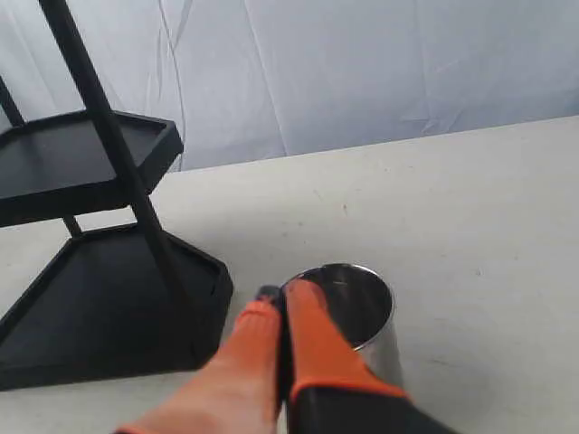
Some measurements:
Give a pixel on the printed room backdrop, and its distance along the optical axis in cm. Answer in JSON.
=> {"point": null, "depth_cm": null}
What's the length of the vector from the white cloth backdrop seen at (363, 62) to the surface at (511, 77), in cm? Round it. Answer in JSON.
=> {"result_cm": 21}
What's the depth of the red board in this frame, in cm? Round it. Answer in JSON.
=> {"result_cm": null}
Is the distance from the camera to the surface at (61, 30) smaller than the distance from the camera to the surface at (507, 268)? Answer in JSON.
=> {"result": true}
Need depth of the mug from the camera. Answer in cm. Round it. Answer in JSON.
=> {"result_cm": 31}
